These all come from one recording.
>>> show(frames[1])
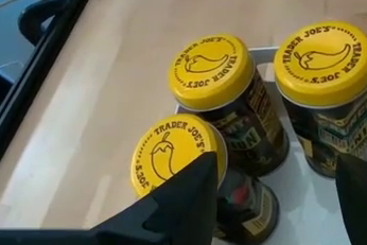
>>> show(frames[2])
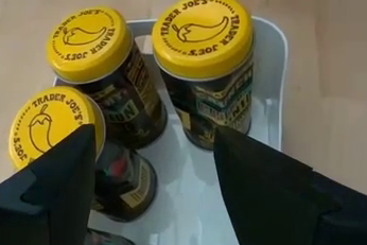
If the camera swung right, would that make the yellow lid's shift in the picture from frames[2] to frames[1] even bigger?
no

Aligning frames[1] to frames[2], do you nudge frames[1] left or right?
left

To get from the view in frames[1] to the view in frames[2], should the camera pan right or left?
right

